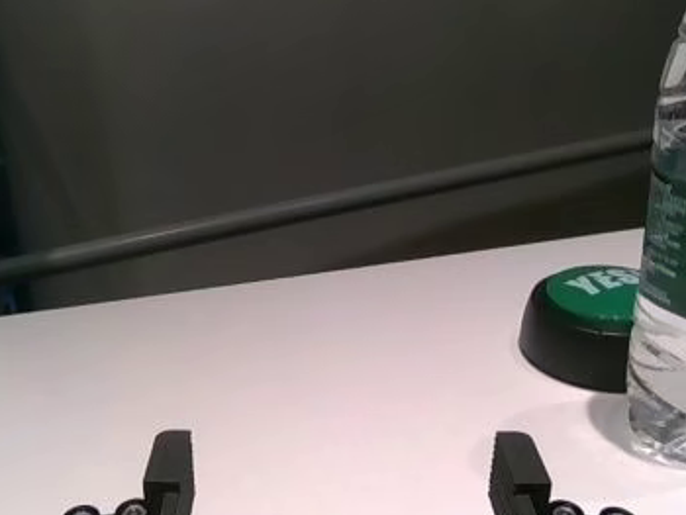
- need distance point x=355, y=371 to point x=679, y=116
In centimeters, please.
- That's roughly 20.5 centimeters.
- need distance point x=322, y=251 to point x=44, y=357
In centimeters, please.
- That's roughly 60.8 centimeters.
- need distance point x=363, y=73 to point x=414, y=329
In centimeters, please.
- That's roughly 57.7 centimeters.
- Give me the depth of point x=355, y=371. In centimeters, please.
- Somewhere near 40.8 centimeters.
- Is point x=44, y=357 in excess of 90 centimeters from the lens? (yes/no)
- no
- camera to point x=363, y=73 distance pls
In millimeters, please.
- The depth is 956 millimeters.
